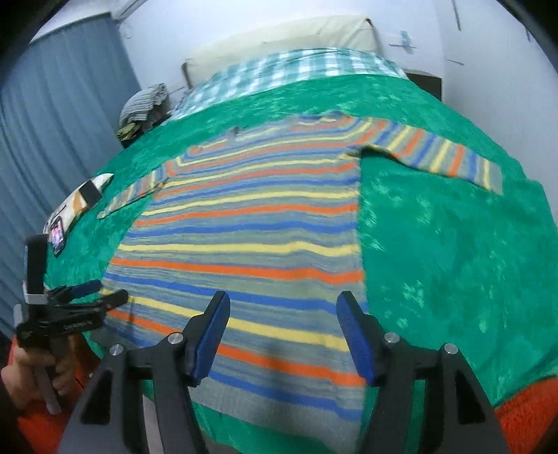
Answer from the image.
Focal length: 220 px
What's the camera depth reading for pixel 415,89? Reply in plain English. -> Pixel 415,89 appears at a camera distance of 50 cm.
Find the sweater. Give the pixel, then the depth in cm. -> 243,244, 22 cm
